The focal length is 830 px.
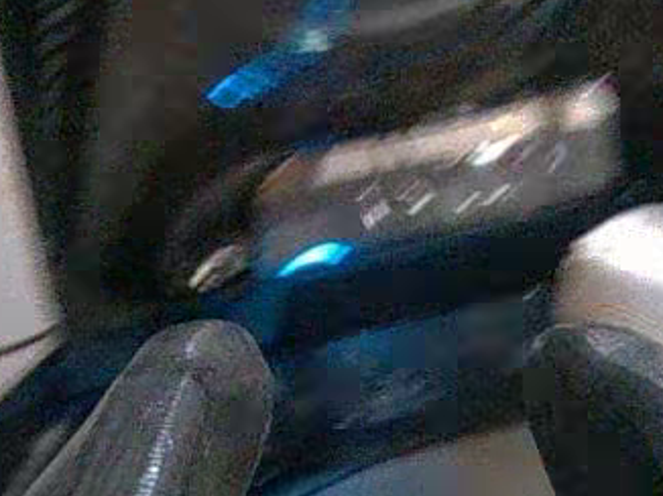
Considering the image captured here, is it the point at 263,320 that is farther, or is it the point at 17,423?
the point at 263,320

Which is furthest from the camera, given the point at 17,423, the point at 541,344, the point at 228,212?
the point at 228,212

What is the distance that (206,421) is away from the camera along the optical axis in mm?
76

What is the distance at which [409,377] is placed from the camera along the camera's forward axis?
0.60 metres

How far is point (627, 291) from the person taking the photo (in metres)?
0.24

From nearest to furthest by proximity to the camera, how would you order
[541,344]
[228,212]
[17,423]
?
1. [541,344]
2. [17,423]
3. [228,212]

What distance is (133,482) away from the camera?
0.210ft

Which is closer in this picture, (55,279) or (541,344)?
(541,344)

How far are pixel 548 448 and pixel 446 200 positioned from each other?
497 mm

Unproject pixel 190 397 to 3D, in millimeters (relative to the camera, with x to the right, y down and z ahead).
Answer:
(-13, 14, 76)

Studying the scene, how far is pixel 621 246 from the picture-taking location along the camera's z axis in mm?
253

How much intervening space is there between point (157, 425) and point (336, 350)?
520mm

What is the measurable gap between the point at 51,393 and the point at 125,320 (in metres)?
0.07

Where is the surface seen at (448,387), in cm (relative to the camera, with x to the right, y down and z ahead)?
(8.7, 10.3, 60.1)

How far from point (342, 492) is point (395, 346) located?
119 mm

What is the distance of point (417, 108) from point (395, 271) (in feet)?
0.39

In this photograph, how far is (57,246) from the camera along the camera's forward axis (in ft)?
1.76

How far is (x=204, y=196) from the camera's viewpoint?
1.747 feet

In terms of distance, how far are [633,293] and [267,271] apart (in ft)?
1.19

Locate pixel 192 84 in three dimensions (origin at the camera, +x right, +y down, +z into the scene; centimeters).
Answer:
(-8.5, -10.1, 51.4)

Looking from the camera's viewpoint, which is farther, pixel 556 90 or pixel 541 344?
pixel 556 90

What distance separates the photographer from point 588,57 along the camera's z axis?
1.739ft

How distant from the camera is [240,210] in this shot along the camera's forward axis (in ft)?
1.79
